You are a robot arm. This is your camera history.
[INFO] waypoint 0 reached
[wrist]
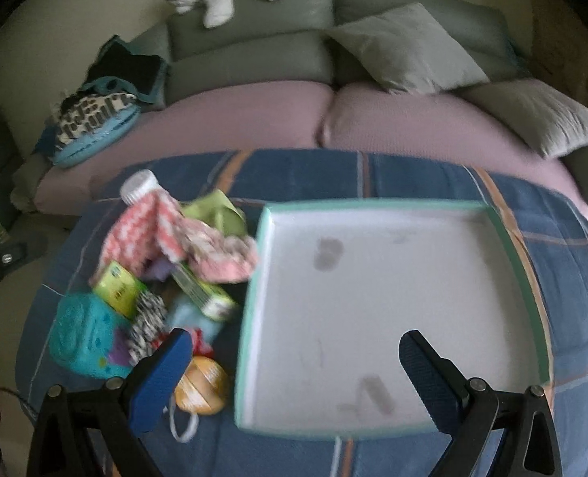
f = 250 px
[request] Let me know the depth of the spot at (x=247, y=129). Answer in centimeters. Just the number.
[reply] 51.6
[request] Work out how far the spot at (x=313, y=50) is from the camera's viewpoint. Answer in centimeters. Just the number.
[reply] 72.7
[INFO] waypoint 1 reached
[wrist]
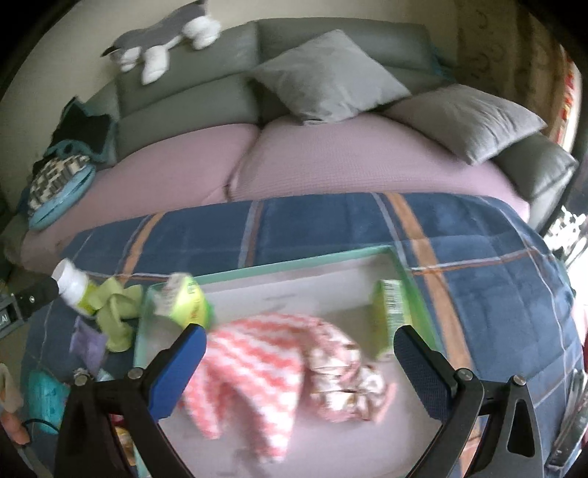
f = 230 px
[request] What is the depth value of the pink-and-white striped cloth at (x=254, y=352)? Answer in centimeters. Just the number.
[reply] 16.4
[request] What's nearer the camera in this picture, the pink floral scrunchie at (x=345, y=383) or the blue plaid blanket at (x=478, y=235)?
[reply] pink floral scrunchie
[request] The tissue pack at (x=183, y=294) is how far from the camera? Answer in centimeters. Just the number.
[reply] 18.4
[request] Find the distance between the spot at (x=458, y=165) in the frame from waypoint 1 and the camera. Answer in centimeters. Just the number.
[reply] 39.4
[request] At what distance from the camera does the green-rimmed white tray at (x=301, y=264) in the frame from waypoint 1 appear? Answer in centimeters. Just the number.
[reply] 23.9
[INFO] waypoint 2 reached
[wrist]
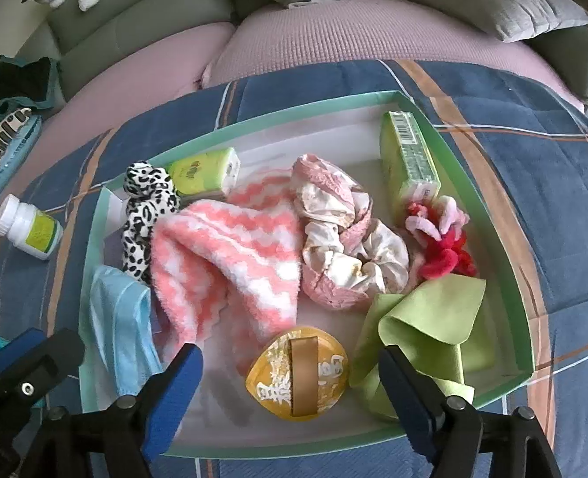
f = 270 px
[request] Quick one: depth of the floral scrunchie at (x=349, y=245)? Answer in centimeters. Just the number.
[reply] 14.4
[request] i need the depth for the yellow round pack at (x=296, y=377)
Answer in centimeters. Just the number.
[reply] 11.6
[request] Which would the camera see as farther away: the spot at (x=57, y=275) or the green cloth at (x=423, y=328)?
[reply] spot at (x=57, y=275)
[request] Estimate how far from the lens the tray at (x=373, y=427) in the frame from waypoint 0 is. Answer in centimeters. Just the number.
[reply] 14.5
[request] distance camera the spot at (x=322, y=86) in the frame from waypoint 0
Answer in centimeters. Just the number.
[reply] 76.1
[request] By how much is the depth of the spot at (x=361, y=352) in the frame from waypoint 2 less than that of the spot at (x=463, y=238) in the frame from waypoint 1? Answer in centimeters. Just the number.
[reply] 13.2
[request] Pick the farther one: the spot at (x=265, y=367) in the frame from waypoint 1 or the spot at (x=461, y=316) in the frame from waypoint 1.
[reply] spot at (x=461, y=316) in the frame from waypoint 1
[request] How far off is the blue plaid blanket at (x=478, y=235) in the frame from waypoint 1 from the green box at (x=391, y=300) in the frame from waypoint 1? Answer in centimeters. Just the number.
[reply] 22.2
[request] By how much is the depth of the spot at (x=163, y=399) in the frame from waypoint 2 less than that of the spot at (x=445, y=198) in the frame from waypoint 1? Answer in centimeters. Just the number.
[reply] 25.6
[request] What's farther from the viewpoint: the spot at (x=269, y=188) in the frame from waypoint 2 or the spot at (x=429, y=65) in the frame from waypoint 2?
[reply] spot at (x=429, y=65) in the frame from waypoint 2
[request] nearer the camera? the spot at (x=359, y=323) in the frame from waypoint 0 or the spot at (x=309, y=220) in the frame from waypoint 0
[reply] spot at (x=359, y=323) in the frame from waypoint 0
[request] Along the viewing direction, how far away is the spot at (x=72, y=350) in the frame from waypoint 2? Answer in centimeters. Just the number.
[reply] 8.3
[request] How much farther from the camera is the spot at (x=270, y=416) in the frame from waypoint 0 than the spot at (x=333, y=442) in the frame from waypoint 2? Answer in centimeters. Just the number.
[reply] 5.7
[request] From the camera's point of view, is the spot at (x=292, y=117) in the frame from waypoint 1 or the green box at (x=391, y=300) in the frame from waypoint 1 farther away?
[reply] spot at (x=292, y=117) in the frame from waypoint 1
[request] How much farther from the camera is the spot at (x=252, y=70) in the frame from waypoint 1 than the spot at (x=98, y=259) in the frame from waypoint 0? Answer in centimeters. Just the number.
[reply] 29.8
